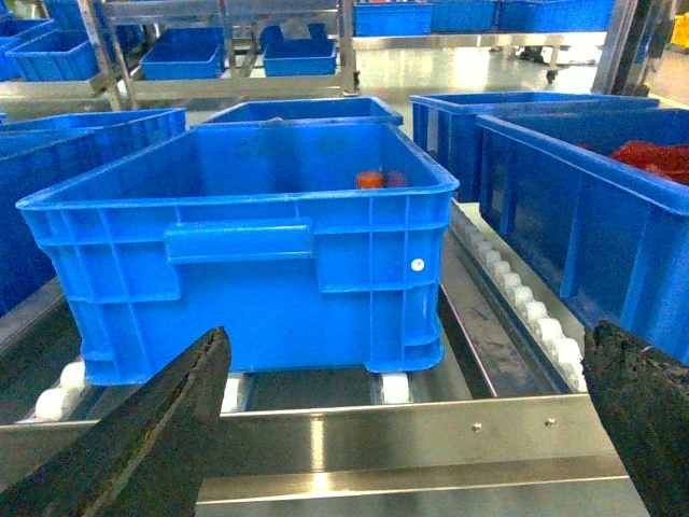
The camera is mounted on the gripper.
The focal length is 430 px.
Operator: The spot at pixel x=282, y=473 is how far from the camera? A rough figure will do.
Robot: About 32cm.
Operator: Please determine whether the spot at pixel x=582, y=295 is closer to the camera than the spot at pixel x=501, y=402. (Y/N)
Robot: N.
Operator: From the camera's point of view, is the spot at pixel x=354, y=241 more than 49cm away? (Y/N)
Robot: N.
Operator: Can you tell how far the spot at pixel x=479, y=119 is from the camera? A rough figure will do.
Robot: About 69cm.
